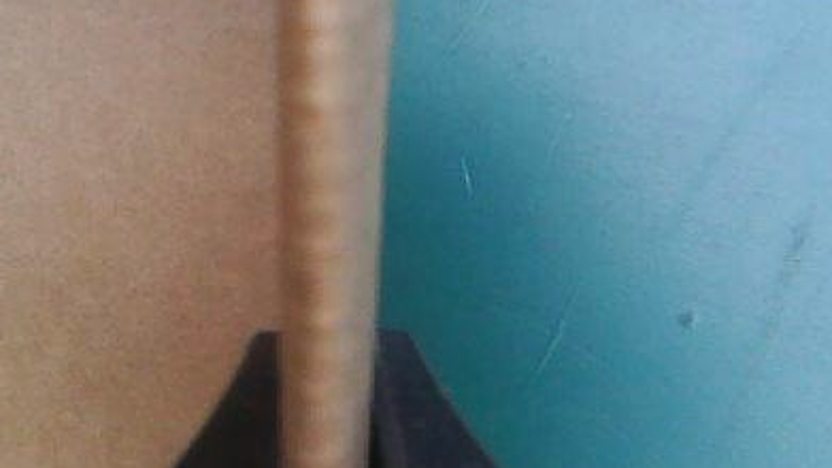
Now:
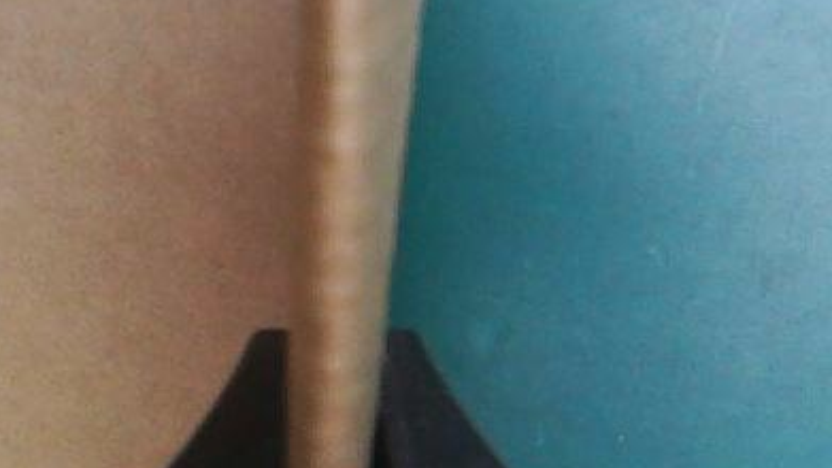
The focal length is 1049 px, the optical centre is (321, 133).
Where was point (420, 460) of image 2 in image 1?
on the gripper
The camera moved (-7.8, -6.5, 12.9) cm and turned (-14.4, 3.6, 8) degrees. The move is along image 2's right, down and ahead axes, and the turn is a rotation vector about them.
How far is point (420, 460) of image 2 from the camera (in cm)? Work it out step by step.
Match in image 1: it moves with the camera, so can't triangulate
Estimated depth ≈ 9.0 cm
